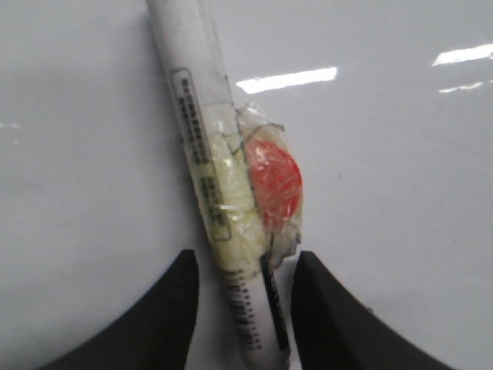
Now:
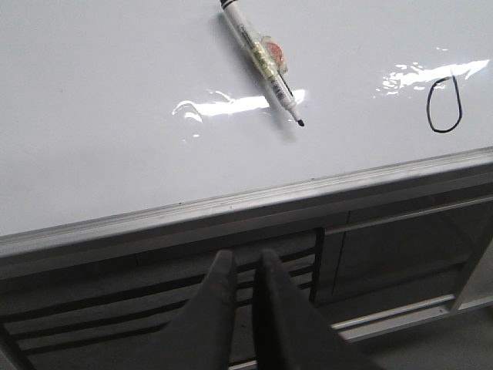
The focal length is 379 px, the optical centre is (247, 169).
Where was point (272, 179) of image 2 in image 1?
out of view
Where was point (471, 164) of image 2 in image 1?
out of view
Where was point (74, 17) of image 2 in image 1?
out of view
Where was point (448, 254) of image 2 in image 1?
out of view
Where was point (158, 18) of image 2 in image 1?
out of view
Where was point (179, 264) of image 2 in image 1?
out of view
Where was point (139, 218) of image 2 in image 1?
out of view
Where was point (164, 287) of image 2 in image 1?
out of view
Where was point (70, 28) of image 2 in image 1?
out of view
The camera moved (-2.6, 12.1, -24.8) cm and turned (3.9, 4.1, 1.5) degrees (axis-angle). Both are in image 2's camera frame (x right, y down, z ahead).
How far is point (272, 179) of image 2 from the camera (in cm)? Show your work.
Match in image 1: out of view, so can't triangulate
Depth ≈ 38.2 cm
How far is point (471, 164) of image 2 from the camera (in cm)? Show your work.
Match in image 1: out of view, so can't triangulate
Depth ≈ 42.0 cm
